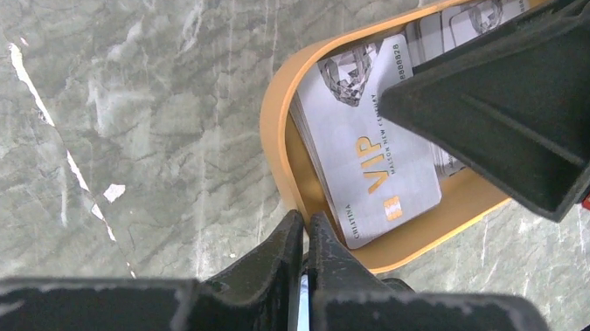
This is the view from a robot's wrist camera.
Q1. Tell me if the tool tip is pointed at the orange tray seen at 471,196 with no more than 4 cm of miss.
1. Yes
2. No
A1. 2

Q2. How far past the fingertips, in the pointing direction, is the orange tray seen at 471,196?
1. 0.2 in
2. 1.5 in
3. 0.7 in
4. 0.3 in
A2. 2

